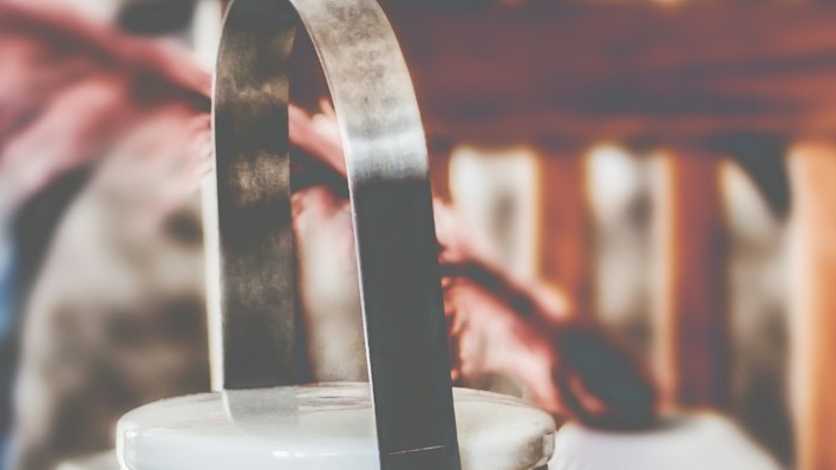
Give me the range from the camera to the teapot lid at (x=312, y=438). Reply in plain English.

It's 565 mm away.

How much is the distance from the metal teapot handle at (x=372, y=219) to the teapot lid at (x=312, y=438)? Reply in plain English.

Straight line: 50 mm.

